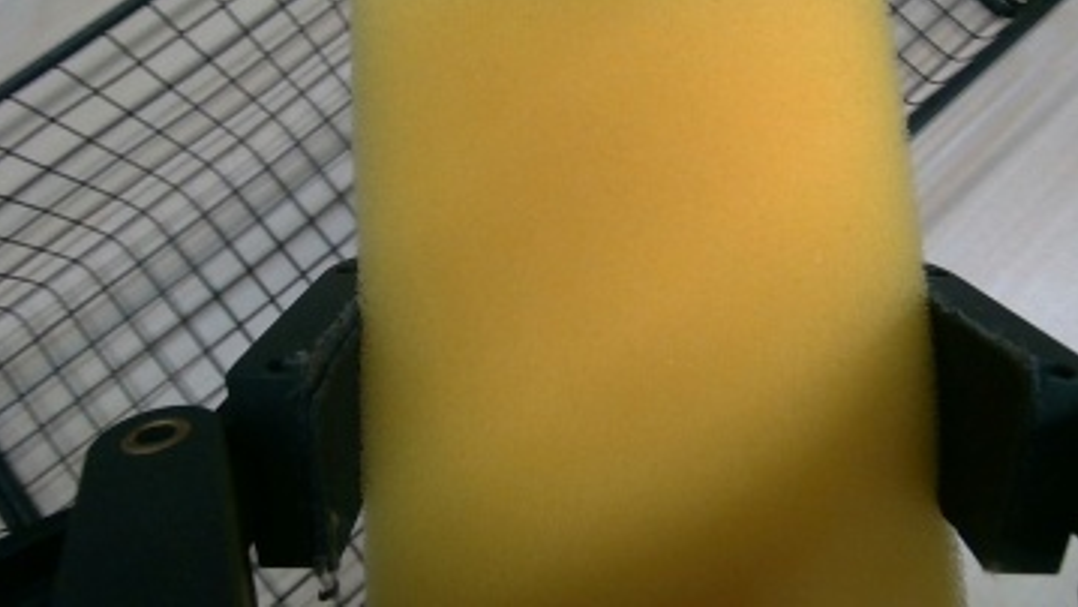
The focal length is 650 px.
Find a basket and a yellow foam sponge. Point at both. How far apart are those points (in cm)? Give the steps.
Basket: at (145, 166), depth ≈ 22.7 cm
Yellow foam sponge: at (647, 371), depth ≈ 7.5 cm
Offset in the image plane ≈ 16.4 cm
Depth offset = 22.7 − 7.5 = 15.2 cm
Straight-line distance = √(offset in the image plane² + depth offset²) = √(16.4² + 15.2²) = 22.4 cm
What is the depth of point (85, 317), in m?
0.21
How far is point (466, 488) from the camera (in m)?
0.07
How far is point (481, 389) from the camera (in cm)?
7.5
